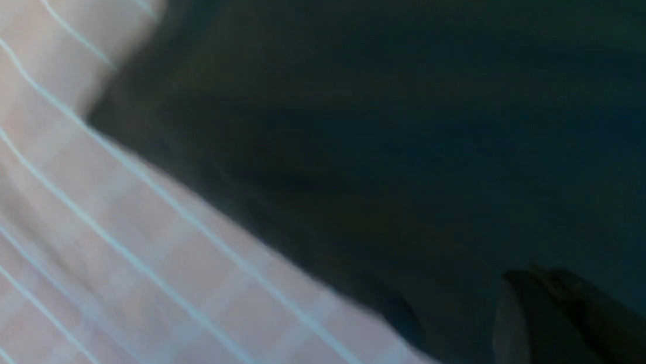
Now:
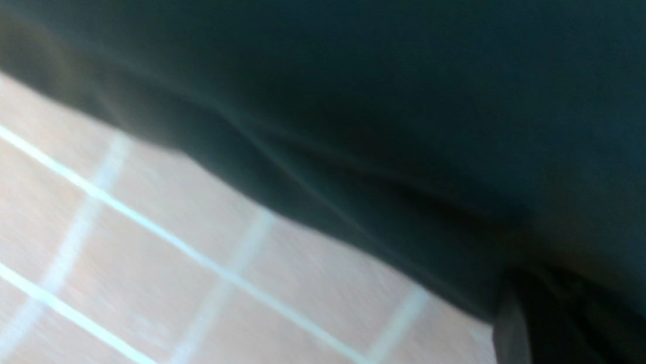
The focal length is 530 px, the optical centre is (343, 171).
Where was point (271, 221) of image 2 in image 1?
[408, 350]
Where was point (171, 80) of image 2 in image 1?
[377, 270]
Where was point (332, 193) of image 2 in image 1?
[449, 344]
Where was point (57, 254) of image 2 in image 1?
[272, 344]
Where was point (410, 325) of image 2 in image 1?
out of view
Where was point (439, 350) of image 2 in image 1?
out of view
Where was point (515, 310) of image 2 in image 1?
on the gripper
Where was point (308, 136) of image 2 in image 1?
[443, 313]
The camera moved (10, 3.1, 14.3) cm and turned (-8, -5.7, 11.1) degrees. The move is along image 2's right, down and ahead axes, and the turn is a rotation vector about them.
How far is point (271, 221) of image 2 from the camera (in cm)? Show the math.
Match in image 1: (408, 350)
Lens distortion: small
With the camera's turn undone = (408, 350) rotated by (8, 5.7, -11.1) degrees = (485, 253)
Shift in x = 485 - 271 = 214 px
Pixels from centre = 485 - 343 = 142 px
Depth = (focal length * move right - pixels from centre * move ahead) / shift = (530 * 10 - 142 * 14.3) / 214 = (5300 - 2030.6) / 214 = 3269.4 / 214 = 15.3 cm
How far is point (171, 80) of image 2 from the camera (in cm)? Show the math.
Match in image 1: (377, 270)
Lens distortion: small
With the camera's turn undone = (377, 270) rotated by (8, 5.7, -11.1) degrees = (441, 183)
Shift in x = 441 - 171 = 270 px
Pixels from centre = 441 - 343 = 98 px
Depth = (focal length * move right - pixels from centre * move ahead) / shift = (530 * 10 - 98 * 14.3) / 270 = (5300 - 1401.4) / 270 = 3898.6 / 270 = 14.4 cm
